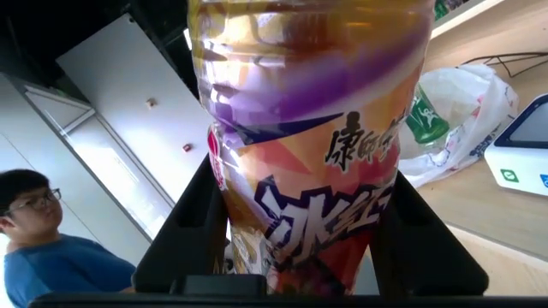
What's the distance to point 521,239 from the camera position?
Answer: 281 millimeters
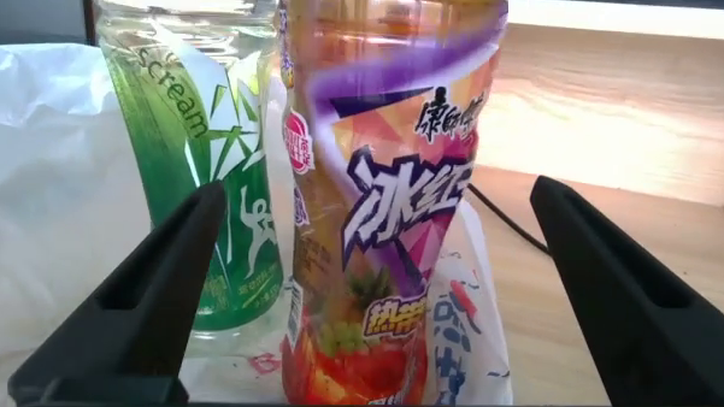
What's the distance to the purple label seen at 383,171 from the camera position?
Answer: 108 millimeters
